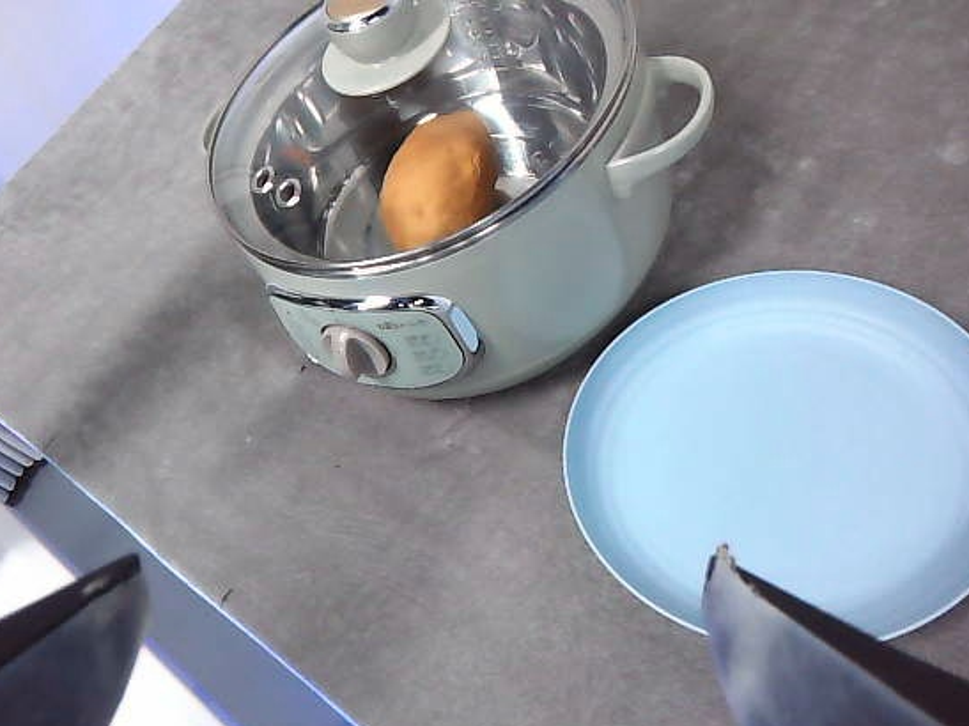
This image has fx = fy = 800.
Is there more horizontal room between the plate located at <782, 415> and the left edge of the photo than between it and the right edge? yes
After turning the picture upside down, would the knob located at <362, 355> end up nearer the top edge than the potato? yes
